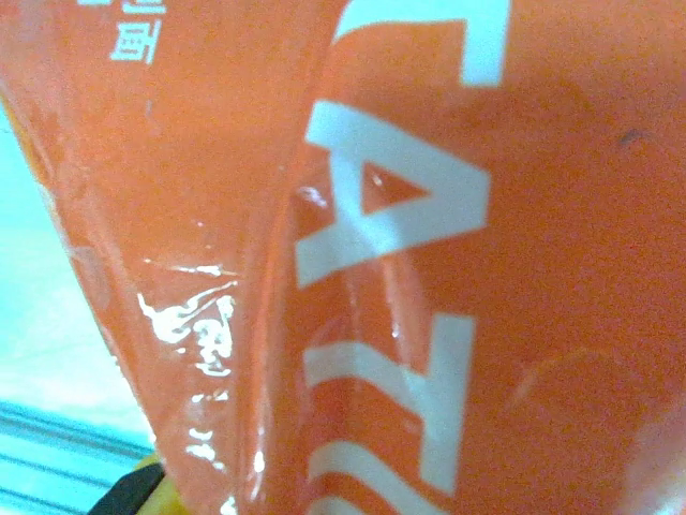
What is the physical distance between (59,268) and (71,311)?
0.02 meters

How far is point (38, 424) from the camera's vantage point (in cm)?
24.3

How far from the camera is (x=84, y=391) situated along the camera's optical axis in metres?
0.23

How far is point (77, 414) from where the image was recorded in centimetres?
23.4

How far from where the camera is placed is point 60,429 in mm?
241

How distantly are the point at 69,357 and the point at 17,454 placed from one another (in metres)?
0.09

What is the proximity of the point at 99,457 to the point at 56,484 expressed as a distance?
0.04 meters

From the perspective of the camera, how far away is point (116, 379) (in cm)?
22.0

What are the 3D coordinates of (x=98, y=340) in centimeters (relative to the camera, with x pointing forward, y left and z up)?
(21.4, 12.3, -4.2)

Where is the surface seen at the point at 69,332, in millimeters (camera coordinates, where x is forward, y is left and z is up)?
(217, 140, -38)

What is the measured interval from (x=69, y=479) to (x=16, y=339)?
0.309 ft

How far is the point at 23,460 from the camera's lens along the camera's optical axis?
254 millimetres

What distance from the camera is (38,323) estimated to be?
0.719ft

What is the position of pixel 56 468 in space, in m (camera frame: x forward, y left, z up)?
(0.251, 0.170, -0.126)

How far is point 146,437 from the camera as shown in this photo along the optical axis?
22.8 cm

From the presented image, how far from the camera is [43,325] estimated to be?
219 millimetres

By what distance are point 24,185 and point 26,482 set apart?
0.627 feet
